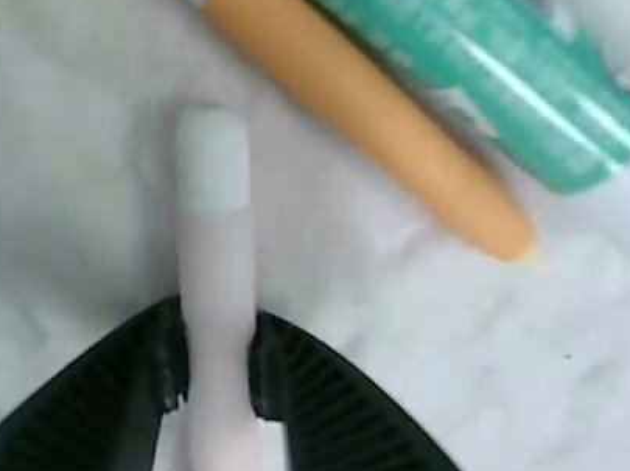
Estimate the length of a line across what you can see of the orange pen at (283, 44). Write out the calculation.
Physical span ≈ 1.1 cm
Edge pixels: (262, 69), (315, 10)
Apparent span = √((315 − 262)² + (69 − 10)²) = 79 px
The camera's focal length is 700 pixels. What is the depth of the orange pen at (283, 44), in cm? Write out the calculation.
Depth = focal length × physical span ÷ apparent span = 700 × 1.1 ÷ 79 = 9.7 cm
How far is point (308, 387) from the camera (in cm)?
10.7
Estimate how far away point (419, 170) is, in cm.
10.7
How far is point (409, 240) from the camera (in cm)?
12.1
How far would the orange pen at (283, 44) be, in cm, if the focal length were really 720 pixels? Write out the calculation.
Depth = focal length × physical span ÷ apparent span = 720 × 1.1 ÷ 79 = 10.0 cm
